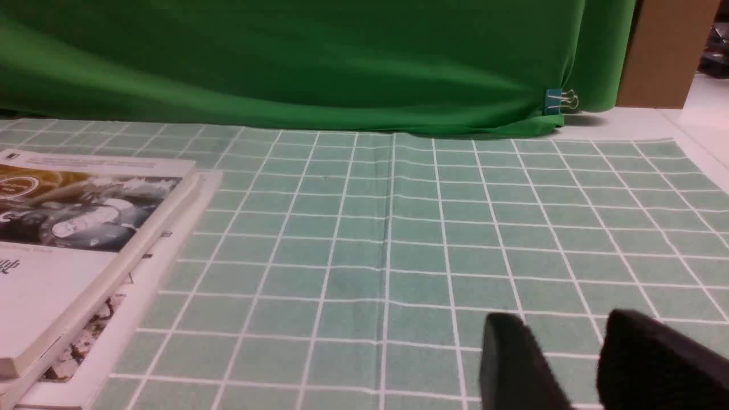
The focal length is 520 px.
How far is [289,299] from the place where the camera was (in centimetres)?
35.4

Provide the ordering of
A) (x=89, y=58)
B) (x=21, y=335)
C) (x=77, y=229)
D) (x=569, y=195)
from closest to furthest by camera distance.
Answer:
(x=21, y=335) → (x=77, y=229) → (x=569, y=195) → (x=89, y=58)

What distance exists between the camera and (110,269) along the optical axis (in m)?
0.334

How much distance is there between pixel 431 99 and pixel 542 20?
0.145 m

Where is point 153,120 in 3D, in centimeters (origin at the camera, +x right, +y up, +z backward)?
(-26.7, 11.3, -62.5)

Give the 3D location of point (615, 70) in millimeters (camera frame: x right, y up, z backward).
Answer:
(283, 170, -611)

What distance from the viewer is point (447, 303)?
13.95 inches

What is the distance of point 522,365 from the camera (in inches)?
3.46

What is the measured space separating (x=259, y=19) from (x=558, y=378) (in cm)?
47.7

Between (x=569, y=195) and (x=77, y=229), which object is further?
(x=569, y=195)

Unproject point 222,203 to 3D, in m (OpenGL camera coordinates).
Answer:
(-0.137, 0.010, -0.464)

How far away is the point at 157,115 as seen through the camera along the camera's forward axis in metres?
0.624

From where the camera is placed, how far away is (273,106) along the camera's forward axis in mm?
628

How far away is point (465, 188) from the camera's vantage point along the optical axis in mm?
499

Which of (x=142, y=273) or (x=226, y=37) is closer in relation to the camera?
(x=142, y=273)

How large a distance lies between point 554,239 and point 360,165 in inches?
8.25

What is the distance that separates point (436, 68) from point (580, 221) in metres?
0.252

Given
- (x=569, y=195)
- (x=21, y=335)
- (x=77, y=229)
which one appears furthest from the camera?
(x=569, y=195)

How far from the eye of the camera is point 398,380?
296 mm

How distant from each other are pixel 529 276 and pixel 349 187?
19.4 cm

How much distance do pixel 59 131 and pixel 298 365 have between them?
1.540ft

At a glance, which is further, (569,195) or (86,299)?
(569,195)

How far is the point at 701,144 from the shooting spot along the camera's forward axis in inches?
23.41
